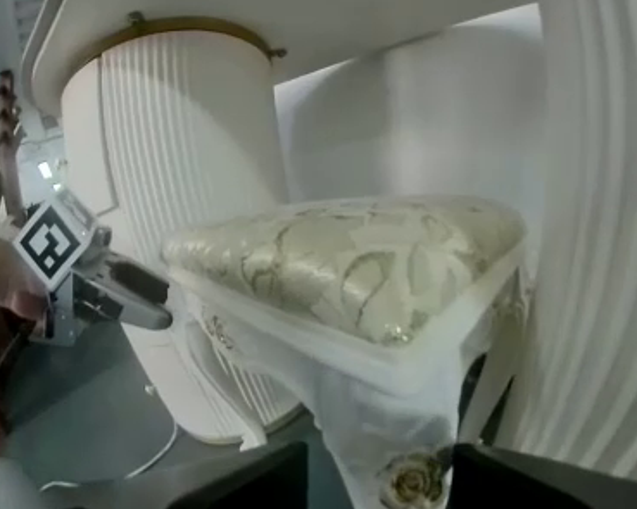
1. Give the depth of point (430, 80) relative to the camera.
45.7 centimeters
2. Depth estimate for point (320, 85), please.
64.1 centimeters
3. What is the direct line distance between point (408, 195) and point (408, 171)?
5.2 centimeters
